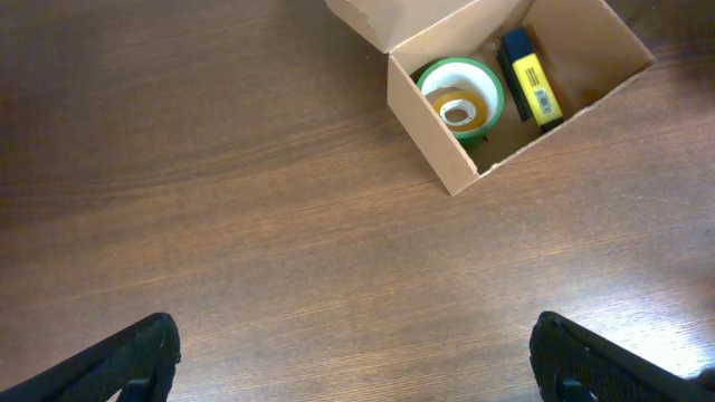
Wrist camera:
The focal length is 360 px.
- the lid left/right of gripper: Right.
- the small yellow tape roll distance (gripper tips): 36 centimeters.
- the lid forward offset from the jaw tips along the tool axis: 30 centimeters.
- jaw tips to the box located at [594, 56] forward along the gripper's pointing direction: 33 centimeters.
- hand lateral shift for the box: Right: 24 centimeters.
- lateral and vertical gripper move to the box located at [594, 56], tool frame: Right: 24 centimeters / up: 4 centimeters.
